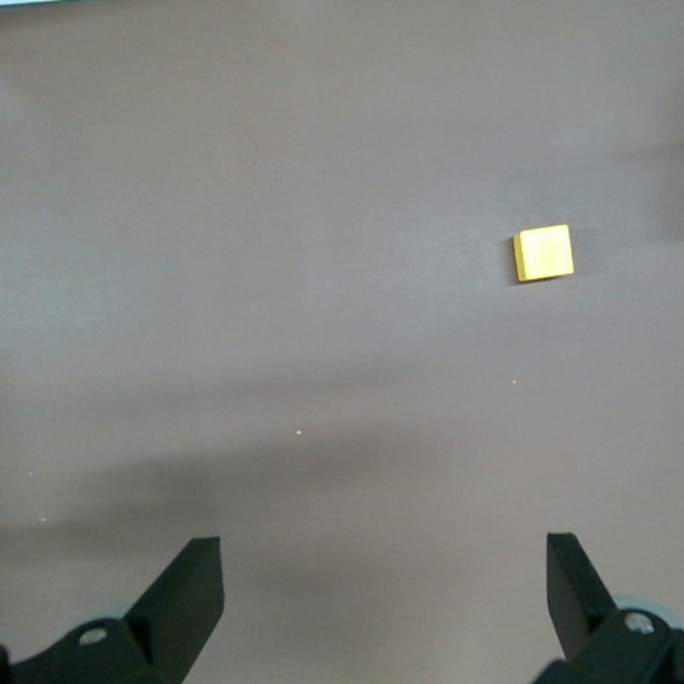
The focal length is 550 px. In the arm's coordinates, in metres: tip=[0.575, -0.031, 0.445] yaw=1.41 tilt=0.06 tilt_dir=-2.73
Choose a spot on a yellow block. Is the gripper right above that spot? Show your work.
Yellow block: at (546, 252)
Spot straight below the gripper: (420, 371)
Gap right in the picture ≈ 0.129 m
Gap up in the picture ≈ 0.122 m
Picture right, in the arm's axes = (cos(yaw), sin(yaw)) = (cos(1.41), sin(1.41)) = (0.160, 0.987)
Picture up, in the arm's axes = (-sin(yaw), cos(yaw)) = (-0.987, 0.160)
Move = gap right * picture right + gap up * picture up = 0.129 * (0.160, 0.987) + 0.122 * (-0.987, 0.160) = (-0.100, 0.147) m
Target = tip + move = (0.575, -0.031) + (-0.100, 0.147) = (0.475, 0.116) m
Length of the move = sqrt((-0.100)^2 + 0.147^2) = 0.178 m
Lined up (within 0.02 m)? 0.178 >= 0.02, so no
